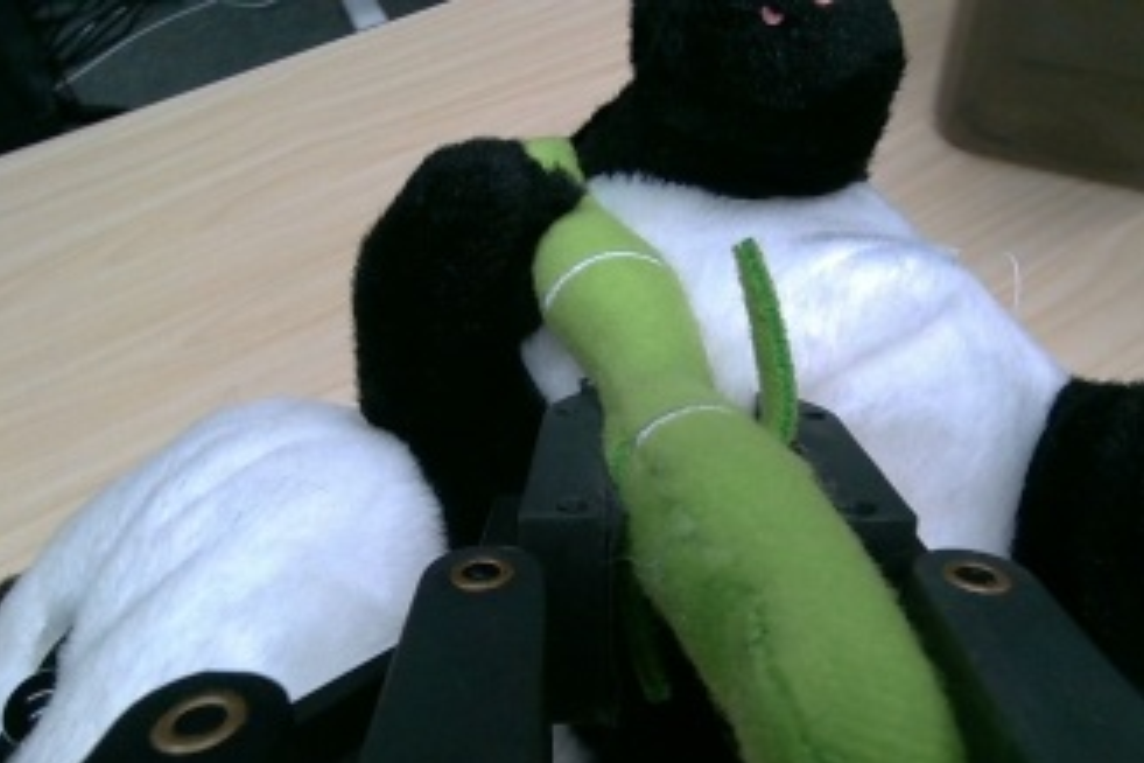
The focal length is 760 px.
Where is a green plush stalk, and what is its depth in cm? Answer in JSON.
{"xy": [760, 579], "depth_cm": 6.6}
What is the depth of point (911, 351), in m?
0.105
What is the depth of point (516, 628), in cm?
6.5
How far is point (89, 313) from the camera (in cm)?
31.2
